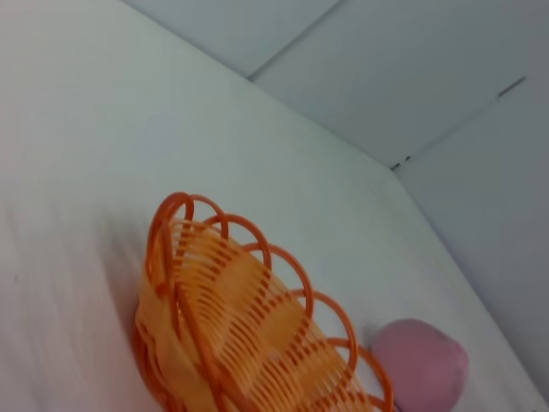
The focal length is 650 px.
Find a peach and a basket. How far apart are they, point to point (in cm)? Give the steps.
Peach: at (420, 367), depth ≈ 39.1 cm
Basket: at (237, 328), depth ≈ 28.5 cm
Gap in the image plane ≈ 12.3 cm
Depth gap = 39.1 − 28.5 = 10.6 cm
Distance = √(gap in the image plane² + depth gap²) = √(12.3² + 10.6²) = 16.2 cm
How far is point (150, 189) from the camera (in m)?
0.331
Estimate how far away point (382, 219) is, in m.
0.675
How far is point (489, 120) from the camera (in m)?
0.827
